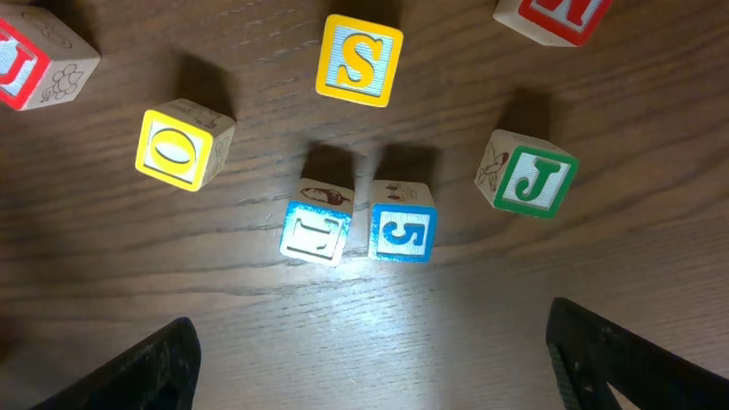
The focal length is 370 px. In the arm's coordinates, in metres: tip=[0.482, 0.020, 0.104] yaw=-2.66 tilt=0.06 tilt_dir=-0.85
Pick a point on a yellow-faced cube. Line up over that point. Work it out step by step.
Yellow-faced cube: pixel (186, 137)
Spot straight below the gripper: (364, 194)
Offset right in the picture: about -0.074 m
Offset up in the picture: about 0.037 m
Picture right, in the arm's axes = (cos(yaw), sin(yaw)) = (cos(-2.66), sin(-2.66)) = (-0.886, -0.463)
Picture up, in the arm's axes = (-sin(yaw), cos(yaw)) = (0.463, -0.886)
Move = offset right * picture right + offset up * picture up = -0.074 * (-0.886, -0.463) + 0.037 * (0.463, -0.886) = (0.083, 0.001) m
New position = tip + move = (0.482, 0.020) + (0.083, 0.001) = (0.565, 0.021) m
Length of the move = sqrt(0.083^2 + 0.001^2) = 0.083 m
Lined up already (within 0.02 m)? 0.083 >= 0.02, so no
